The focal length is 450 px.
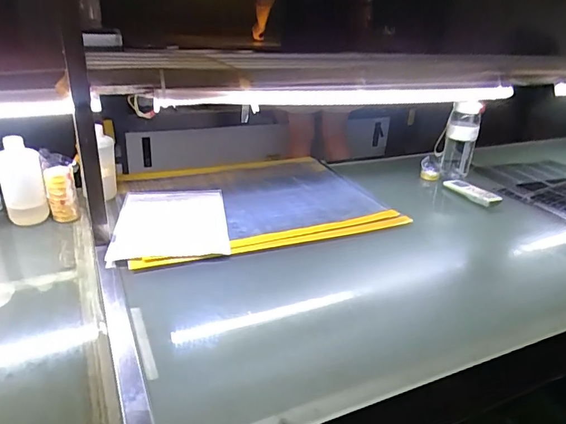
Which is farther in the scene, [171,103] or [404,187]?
[404,187]

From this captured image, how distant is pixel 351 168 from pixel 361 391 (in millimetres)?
803

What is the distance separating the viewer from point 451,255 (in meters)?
1.090

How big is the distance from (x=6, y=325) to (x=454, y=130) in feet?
3.686

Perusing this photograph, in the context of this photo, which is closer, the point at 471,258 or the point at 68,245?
the point at 68,245

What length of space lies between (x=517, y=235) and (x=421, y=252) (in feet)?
0.736

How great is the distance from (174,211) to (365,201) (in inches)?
17.62

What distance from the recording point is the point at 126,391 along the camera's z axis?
531mm

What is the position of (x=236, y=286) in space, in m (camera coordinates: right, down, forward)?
(-0.092, 0.148, 0.889)

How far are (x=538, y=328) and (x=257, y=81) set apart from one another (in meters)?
0.611

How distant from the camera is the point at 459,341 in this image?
647mm

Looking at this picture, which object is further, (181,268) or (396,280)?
(396,280)

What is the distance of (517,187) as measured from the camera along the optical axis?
1.223 metres

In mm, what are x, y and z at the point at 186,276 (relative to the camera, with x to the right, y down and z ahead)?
(-172, 115, 795)

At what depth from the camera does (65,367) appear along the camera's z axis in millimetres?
583

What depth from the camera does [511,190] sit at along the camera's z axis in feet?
3.866

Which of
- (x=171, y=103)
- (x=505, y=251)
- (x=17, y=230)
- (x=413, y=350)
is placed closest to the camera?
(x=413, y=350)

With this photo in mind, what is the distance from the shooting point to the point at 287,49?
40.25 inches

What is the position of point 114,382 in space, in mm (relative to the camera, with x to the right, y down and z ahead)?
(-205, 207, 541)

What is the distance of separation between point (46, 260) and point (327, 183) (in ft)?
2.094

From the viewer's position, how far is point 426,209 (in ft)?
4.008

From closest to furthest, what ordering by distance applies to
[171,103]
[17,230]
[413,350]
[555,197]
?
[413,350], [171,103], [17,230], [555,197]

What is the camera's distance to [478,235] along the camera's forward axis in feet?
3.540
